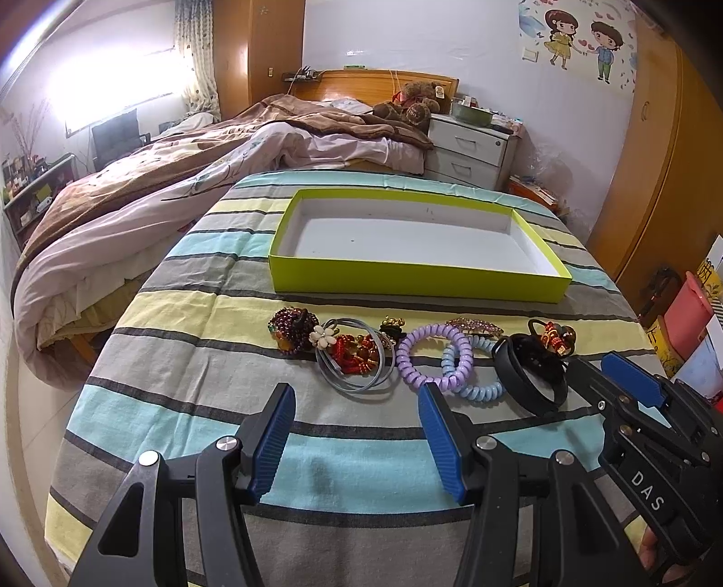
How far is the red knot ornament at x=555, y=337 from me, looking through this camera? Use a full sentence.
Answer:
Seen from the camera, the red knot ornament at x=555, y=337 lies at a depth of 16.8 centimetres.
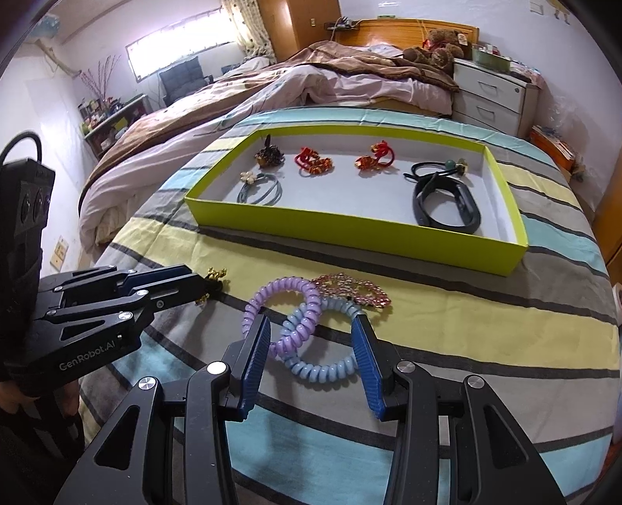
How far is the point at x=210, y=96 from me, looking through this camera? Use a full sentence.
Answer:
Seen from the camera, the point at x=210, y=96 lies at a depth of 109.6 centimetres.
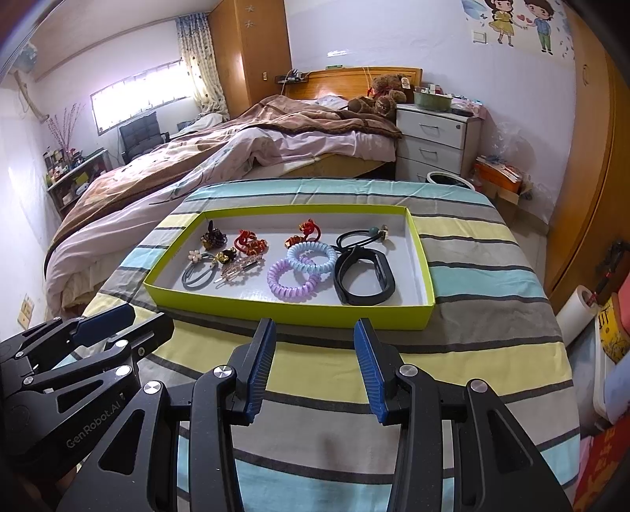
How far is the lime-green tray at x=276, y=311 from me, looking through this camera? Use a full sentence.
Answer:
Seen from the camera, the lime-green tray at x=276, y=311 lies at a depth of 19.0 centimetres.
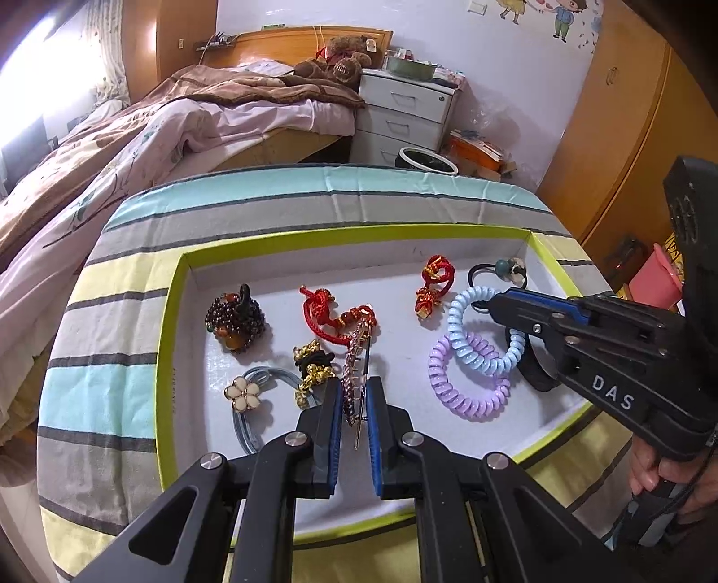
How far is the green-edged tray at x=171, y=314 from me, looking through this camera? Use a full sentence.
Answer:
Seen from the camera, the green-edged tray at x=171, y=314 lies at a depth of 11.9 centimetres.
